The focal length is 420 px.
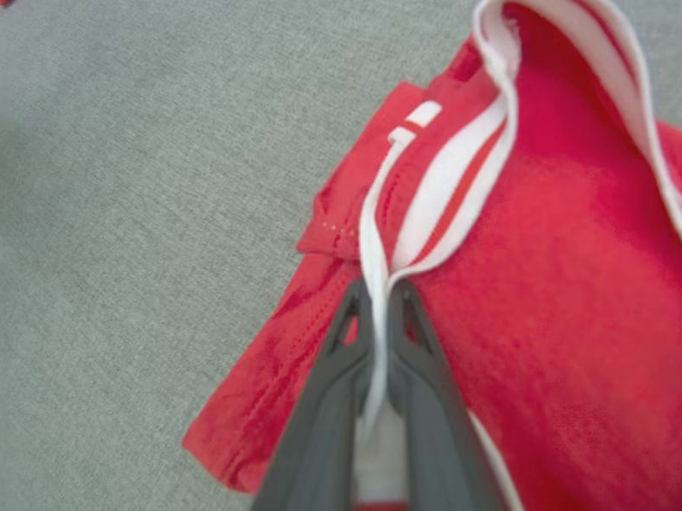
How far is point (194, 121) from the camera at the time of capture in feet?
0.640

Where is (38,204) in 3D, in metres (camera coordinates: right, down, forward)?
(-0.146, -0.025, 0.216)

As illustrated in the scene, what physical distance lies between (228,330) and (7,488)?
0.396 ft

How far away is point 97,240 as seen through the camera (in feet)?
0.638

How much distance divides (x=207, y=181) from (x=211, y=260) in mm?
35

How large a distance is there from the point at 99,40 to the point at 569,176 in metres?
0.252

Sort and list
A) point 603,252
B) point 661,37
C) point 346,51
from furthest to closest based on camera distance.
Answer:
point 346,51 → point 661,37 → point 603,252

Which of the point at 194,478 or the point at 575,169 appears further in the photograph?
the point at 194,478

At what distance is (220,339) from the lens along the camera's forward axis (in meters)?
0.158

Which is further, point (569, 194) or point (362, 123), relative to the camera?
point (362, 123)

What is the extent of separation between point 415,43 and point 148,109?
0.418ft

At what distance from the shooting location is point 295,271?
155 mm

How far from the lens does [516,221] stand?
4.55 inches

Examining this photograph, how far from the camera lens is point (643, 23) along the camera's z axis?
5.73 inches

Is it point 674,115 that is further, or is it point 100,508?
point 100,508

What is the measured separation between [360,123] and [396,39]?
4.3 cm

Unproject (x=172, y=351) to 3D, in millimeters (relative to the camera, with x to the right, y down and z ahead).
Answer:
(-63, 36, 164)

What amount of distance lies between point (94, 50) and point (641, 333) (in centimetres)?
28.5

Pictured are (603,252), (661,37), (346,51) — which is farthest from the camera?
(346,51)

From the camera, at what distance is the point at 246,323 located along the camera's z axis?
0.512ft

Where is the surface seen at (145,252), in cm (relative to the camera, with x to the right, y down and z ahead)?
(-8.1, -0.2, 18.2)

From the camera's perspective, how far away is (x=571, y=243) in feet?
0.379

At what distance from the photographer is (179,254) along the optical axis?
0.176 metres
